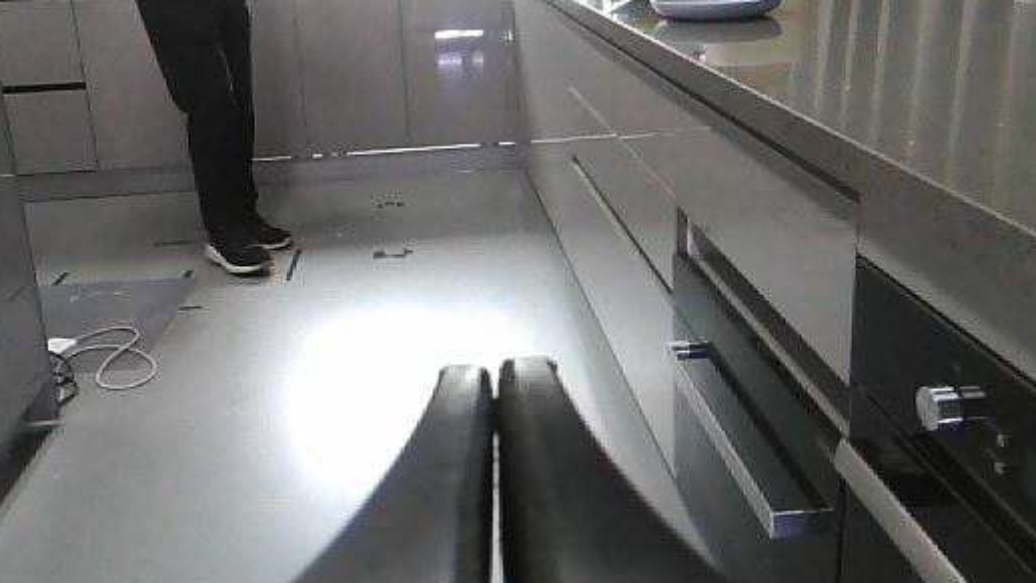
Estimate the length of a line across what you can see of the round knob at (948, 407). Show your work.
Physical size ~ 4.3 cm
Edges: (916, 407), (978, 407)
Apparent size = 978 - 916 = 62 px
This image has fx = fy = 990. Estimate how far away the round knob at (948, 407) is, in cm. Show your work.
Distance from the camera = focal length * physical size / apparent size = 990 * 4.3 / 62 = 68.7 cm
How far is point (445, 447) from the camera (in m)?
0.09
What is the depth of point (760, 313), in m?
1.12
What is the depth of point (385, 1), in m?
3.87
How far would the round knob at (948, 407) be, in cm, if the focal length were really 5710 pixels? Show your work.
Distance from the camera = focal length * physical size / apparent size = 5710 * 4.3 / 62 = 396.0 cm
